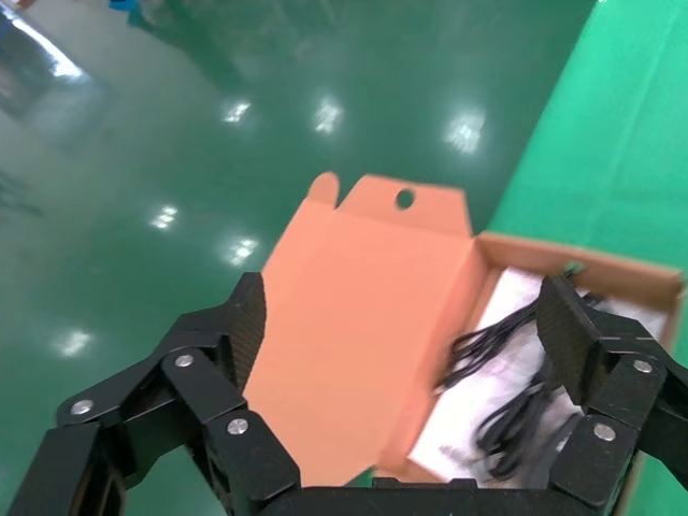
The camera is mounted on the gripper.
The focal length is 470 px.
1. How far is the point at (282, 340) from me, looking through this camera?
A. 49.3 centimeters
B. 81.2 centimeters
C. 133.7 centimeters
A
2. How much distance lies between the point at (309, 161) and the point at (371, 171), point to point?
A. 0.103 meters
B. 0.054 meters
A
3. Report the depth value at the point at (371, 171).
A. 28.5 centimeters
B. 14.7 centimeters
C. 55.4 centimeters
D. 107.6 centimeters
C
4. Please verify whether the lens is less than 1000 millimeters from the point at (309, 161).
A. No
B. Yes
B
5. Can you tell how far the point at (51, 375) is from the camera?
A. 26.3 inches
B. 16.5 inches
A
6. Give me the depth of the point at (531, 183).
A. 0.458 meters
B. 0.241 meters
A
